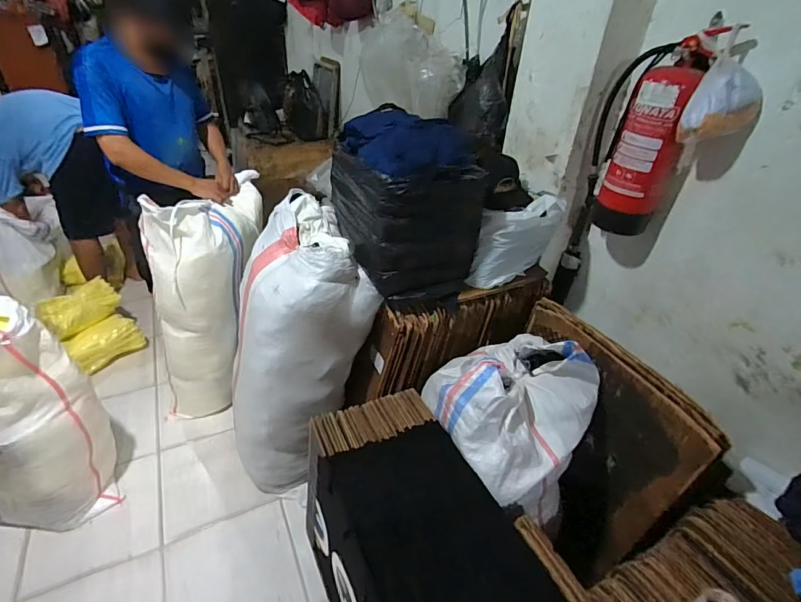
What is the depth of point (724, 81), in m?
0.911
